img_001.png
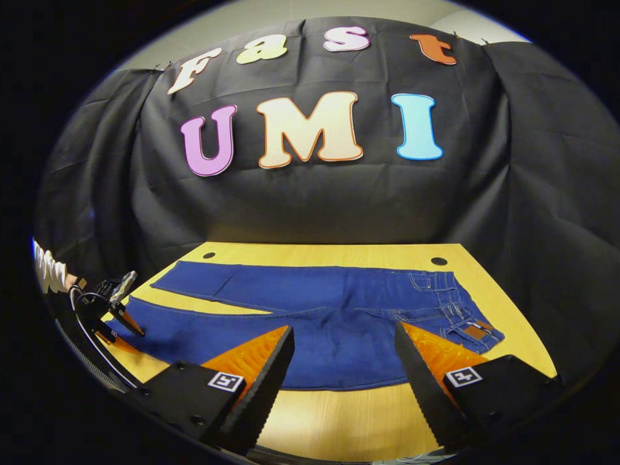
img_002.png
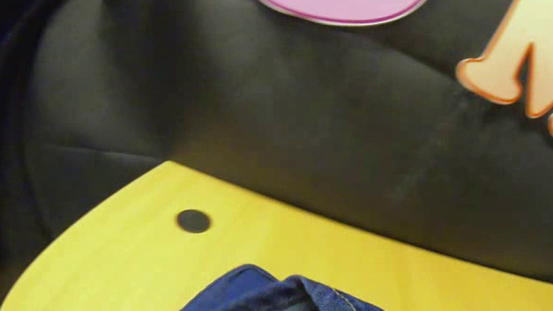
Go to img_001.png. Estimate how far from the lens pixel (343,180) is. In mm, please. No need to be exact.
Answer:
Its depth is about 710 mm.
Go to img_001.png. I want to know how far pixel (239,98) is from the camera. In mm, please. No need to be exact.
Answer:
About 630 mm from the camera.
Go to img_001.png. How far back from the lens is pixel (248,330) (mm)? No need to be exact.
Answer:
Its depth is about 354 mm.
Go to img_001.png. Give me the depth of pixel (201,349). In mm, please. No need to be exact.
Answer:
Maybe 294 mm.
